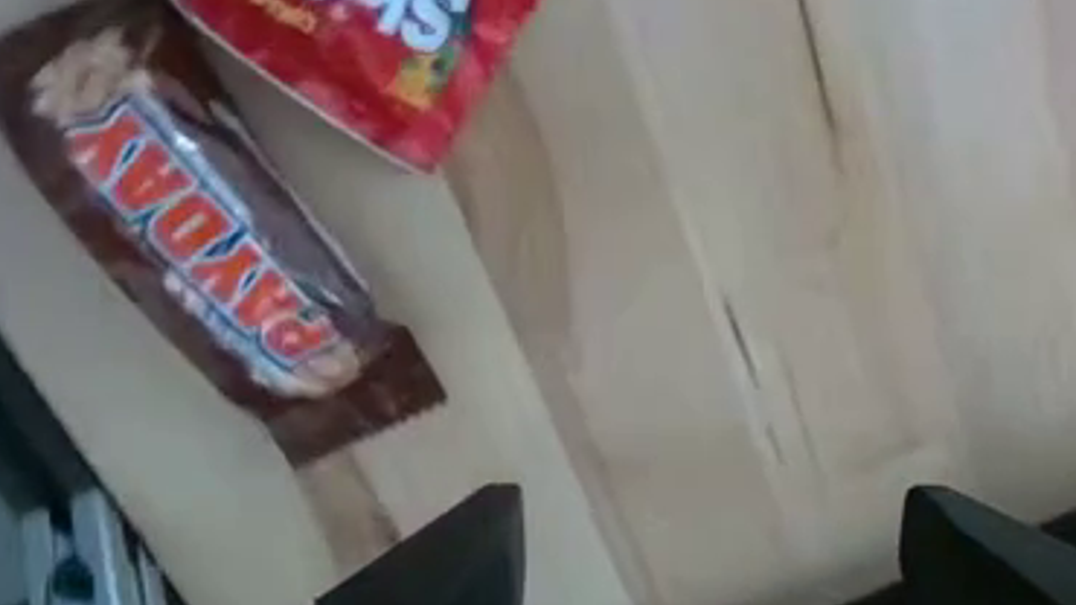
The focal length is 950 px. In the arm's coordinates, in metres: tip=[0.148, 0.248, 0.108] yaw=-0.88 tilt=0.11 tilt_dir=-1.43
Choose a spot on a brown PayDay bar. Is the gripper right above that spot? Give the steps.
Brown PayDay bar: at (205, 228)
Spot straight below the gripper: (653, 259)
Error right in the image ≈ -0.085 m
Error up in the image ≈ 0.017 m
Image right, in the arm's axes = (cos(yaw), sin(yaw)) = (cos(-0.88), sin(-0.88)) = (0.637, -0.771)
Image up, in the arm's axes = (-sin(yaw), cos(yaw)) = (0.771, 0.637)
Move = error right × image right + error up × image up = -0.085 × (0.637, -0.771) + 0.017 × (0.771, 0.637) = (-0.041, 0.076) m
New position = tip + move = (0.148, 0.248) + (-0.041, 0.076) = (0.107, 0.324) m
Length of the move = √((-0.041)² + 0.076²) = 0.086 m
Lined up (within 0.02 m)? 0.086 ≥ 0.02, so no
